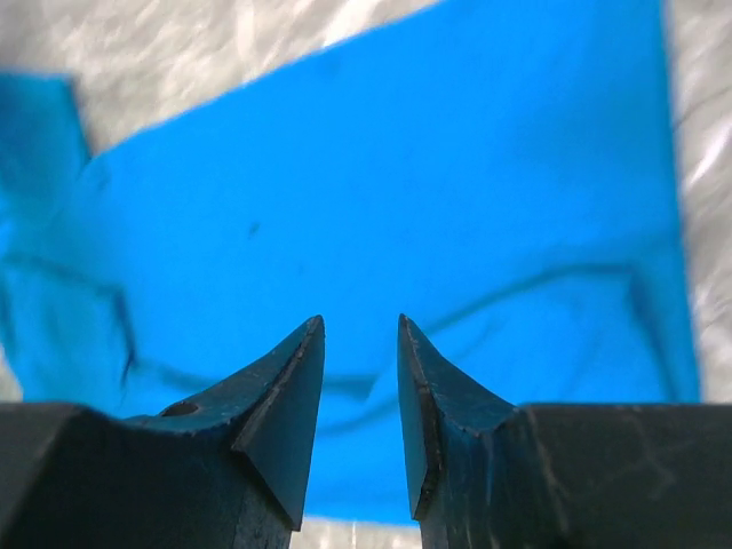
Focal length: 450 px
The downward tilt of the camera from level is 61 degrees.
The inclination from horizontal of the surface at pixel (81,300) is 0 degrees.
